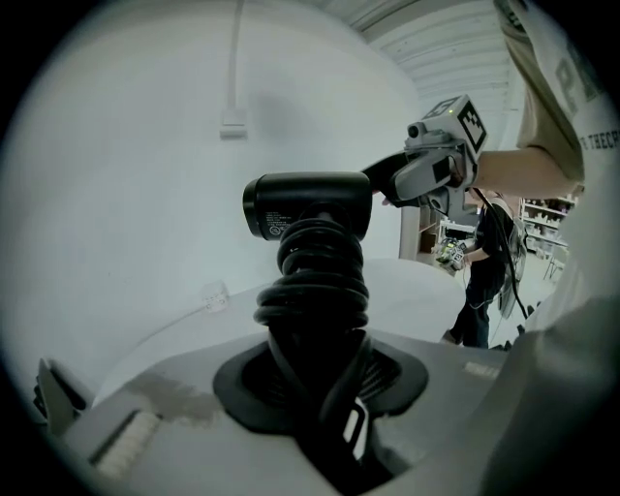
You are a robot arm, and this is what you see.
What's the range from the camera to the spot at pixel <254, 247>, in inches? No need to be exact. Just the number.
19
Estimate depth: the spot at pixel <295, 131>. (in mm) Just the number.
441
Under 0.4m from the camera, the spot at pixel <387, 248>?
nope
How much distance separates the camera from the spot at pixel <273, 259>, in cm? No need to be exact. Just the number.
52
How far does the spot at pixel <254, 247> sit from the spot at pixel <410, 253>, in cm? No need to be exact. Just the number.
111
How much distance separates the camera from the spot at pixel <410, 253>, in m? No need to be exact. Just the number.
1.03
